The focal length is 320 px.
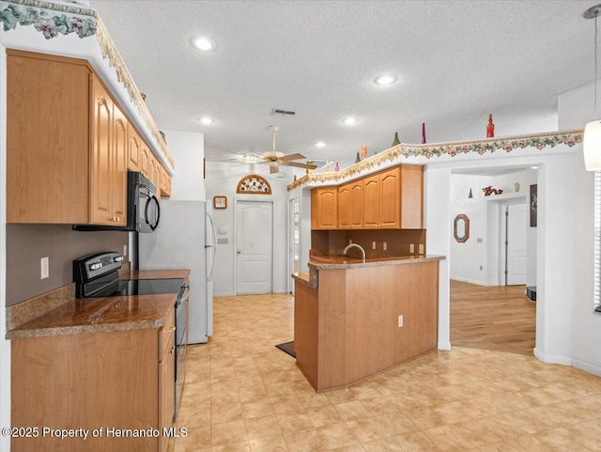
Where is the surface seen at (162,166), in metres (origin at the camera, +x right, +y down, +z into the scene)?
(-1.63, -0.70, 3.83)

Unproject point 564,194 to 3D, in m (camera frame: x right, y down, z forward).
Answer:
(2.64, -0.31, 3.22)

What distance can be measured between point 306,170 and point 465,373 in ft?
14.7

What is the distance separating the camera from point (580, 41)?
237cm

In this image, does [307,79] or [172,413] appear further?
[307,79]

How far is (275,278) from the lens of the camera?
6727mm

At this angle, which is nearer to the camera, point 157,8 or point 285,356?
point 157,8

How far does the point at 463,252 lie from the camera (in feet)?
27.2

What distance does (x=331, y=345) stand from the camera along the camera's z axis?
8.77 ft

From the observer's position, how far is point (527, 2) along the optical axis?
6.41 feet

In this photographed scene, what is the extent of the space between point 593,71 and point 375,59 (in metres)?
1.96

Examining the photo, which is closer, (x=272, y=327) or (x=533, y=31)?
(x=533, y=31)

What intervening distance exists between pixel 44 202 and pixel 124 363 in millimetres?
846

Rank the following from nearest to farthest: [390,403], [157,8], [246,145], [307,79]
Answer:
[157,8] < [390,403] < [307,79] < [246,145]

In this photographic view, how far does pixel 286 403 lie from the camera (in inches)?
97.3

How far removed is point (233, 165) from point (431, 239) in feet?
13.3

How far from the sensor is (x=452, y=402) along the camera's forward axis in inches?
97.4

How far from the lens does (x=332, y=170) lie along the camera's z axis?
6695 mm

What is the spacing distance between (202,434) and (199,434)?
18 millimetres

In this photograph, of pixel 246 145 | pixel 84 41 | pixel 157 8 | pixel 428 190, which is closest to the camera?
pixel 84 41

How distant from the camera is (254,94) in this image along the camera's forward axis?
10.7 feet

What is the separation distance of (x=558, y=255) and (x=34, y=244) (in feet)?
14.2

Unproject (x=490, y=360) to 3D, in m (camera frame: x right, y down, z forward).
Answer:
(1.94, 1.37, 3.30)
